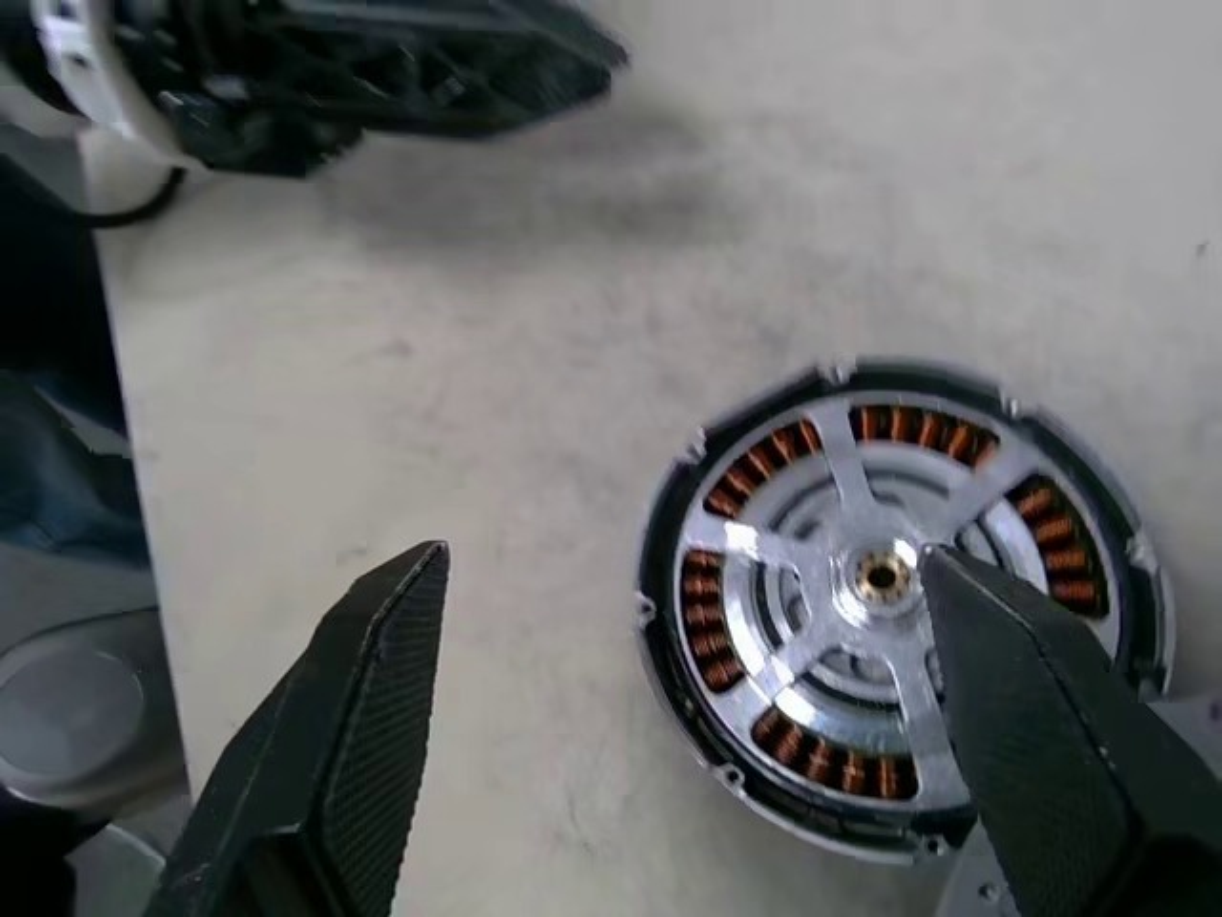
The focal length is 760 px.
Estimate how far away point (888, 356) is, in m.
0.17
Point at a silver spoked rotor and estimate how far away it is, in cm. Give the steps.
Pixel: (841, 474)
Edge pixels: (690, 742), (1085, 447)
Span in the image = sqrt((1085 - 690)^2 + (742 - 447)^2) = 493 px
True span: about 9.0 cm
Depth = focal length * true span / span in the image = 760 * 9.0 / 493 = 13.9 cm
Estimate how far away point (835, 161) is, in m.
0.20
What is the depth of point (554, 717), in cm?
15.9
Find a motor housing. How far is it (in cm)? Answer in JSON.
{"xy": [900, 423], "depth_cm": 14.7}
